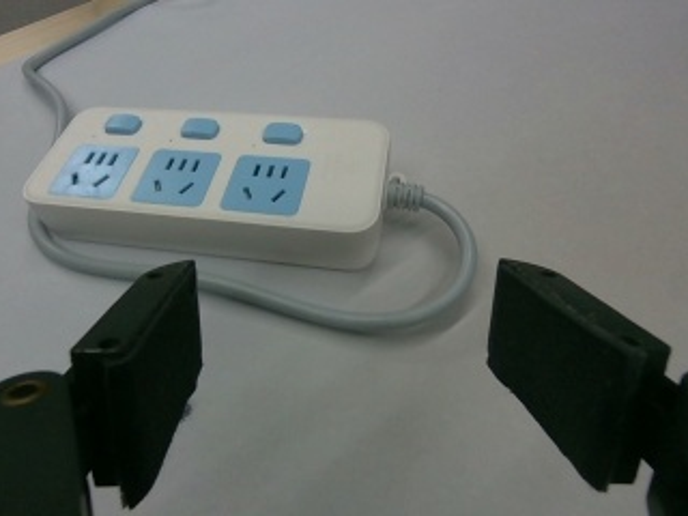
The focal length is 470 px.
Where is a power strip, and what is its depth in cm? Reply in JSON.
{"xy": [256, 188], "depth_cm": 20.5}
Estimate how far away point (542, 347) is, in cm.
8.3
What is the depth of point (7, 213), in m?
0.249
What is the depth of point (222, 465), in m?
0.167
